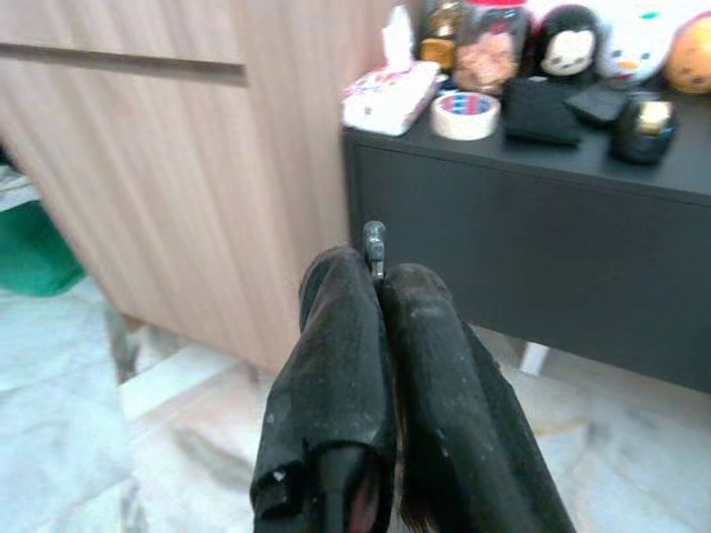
pixel (158, 415) depth estimate: 98 centimeters.
pixel (60, 371) depth estimate: 108 centimeters.
pixel (256, 207) depth estimate: 62 centimeters.
pixel (644, 429) depth estimate: 90 centimeters.
pixel (243, 255) depth estimate: 71 centimeters.
pixel (329, 209) depth estimate: 72 centimeters.
pixel (207, 315) depth value: 91 centimeters.
Distance (pixel (329, 209), pixel (207, 315)): 37 centimeters.
